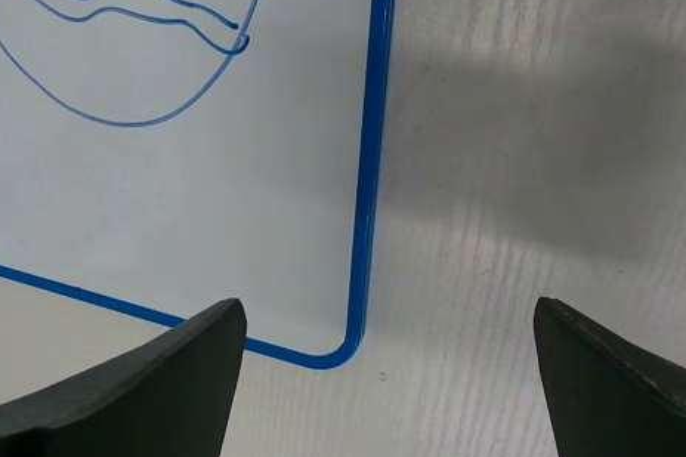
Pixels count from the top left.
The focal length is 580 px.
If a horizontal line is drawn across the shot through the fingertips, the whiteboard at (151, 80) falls above it.
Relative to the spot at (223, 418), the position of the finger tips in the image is higher.
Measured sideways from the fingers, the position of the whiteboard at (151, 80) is 8 centimetres to the left.
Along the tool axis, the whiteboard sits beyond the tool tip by 9 centimetres.
